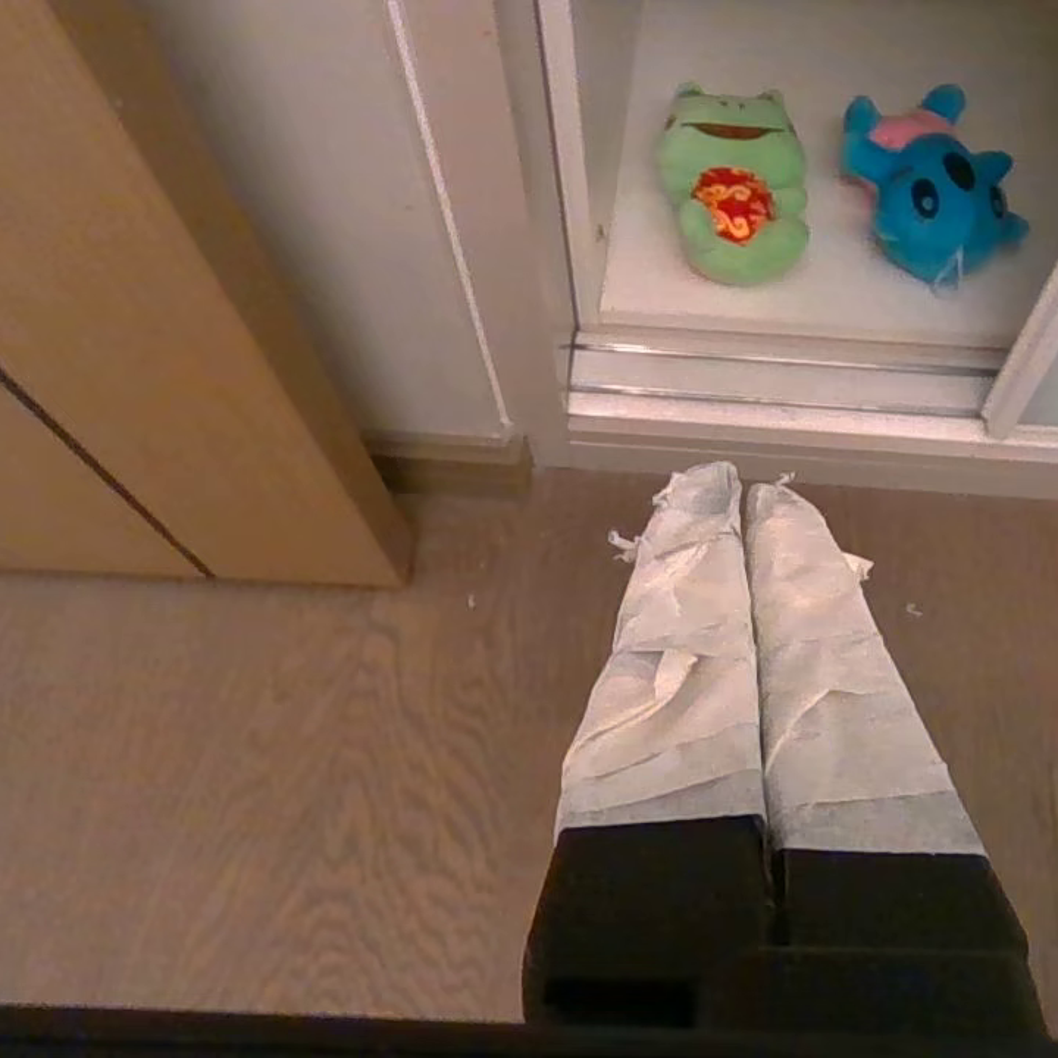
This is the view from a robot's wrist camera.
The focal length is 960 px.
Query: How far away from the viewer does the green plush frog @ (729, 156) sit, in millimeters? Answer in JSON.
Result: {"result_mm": 768}
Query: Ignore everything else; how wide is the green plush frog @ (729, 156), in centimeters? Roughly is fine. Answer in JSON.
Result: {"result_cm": 11}
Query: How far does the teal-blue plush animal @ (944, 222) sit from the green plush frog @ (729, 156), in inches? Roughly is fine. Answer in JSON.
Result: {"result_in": 7}
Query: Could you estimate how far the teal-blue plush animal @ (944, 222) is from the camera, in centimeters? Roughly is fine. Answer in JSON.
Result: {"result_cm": 74}
